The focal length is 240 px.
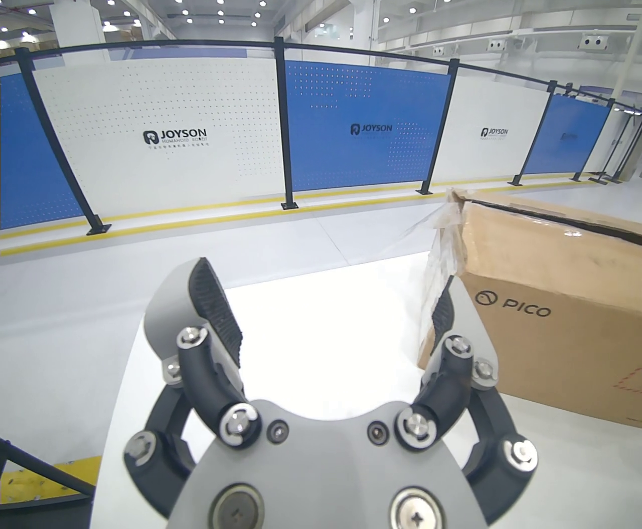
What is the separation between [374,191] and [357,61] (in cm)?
108.0

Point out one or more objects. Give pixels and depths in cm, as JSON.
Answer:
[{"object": "box", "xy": [547, 310], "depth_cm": 20.2}]

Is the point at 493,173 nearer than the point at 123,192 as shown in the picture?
No

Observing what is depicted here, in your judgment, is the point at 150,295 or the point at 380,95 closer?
the point at 150,295

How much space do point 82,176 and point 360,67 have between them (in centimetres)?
208.5

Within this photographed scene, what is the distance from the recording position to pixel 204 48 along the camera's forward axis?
138.7cm

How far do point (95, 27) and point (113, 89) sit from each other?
8.150 feet

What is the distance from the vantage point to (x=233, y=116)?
163.8cm

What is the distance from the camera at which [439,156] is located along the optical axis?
239.7 centimetres

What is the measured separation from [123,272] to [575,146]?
4.919 metres

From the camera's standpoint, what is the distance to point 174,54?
135.4 cm

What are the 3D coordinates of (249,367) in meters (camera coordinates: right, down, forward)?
(-0.099, 0.132, 0.304)

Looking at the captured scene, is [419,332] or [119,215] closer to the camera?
[419,332]

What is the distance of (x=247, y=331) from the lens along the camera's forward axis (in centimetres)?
34.8

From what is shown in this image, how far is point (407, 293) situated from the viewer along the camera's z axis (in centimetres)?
41.4

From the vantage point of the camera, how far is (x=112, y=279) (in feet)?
4.262

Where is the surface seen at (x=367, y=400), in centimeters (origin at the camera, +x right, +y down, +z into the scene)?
(4.7, 15.6, 27.2)

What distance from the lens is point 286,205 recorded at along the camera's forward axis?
2143 mm
